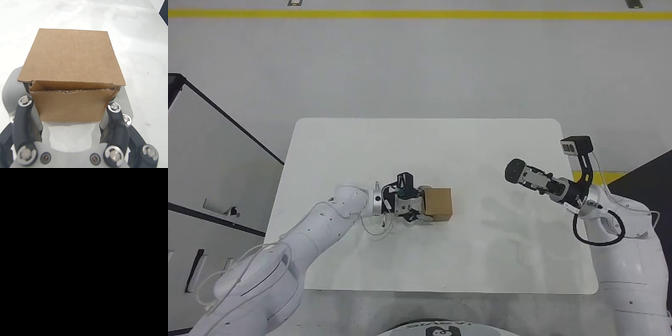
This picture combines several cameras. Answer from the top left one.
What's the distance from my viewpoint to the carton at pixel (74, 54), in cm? 11.5
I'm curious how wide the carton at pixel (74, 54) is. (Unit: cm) 8.9
